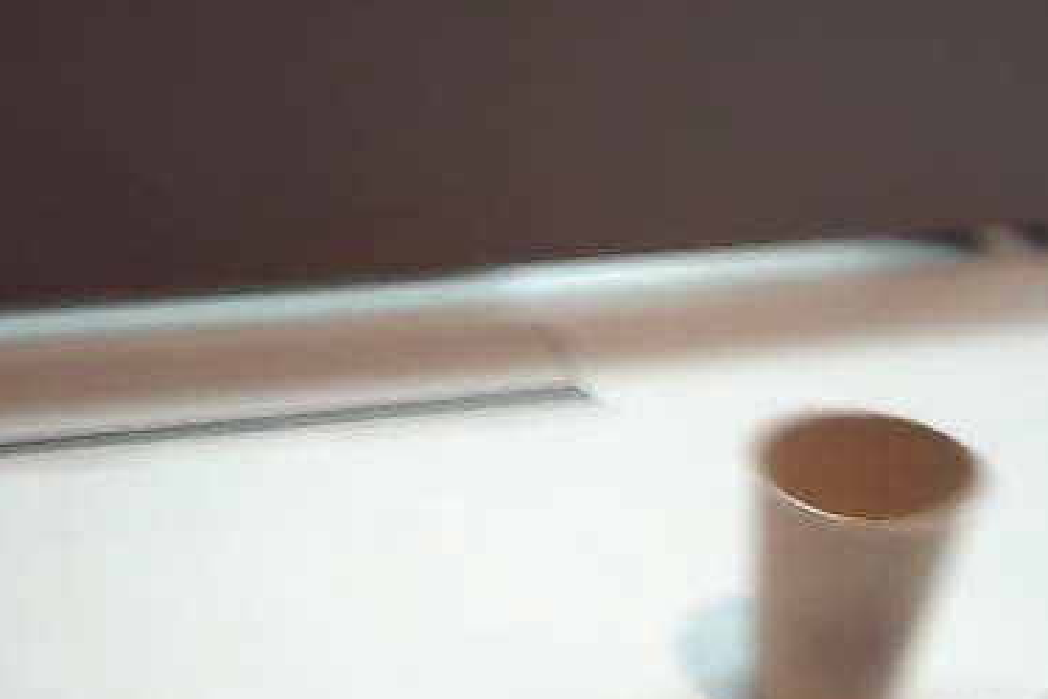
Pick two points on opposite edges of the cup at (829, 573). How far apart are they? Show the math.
True size ≈ 5.3 cm
Opposite edges: (758, 573), (934, 573)
Apparent size = 934 - 758 = 176 px
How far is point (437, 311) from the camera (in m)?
0.733
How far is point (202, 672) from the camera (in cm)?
44.8
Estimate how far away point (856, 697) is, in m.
0.414
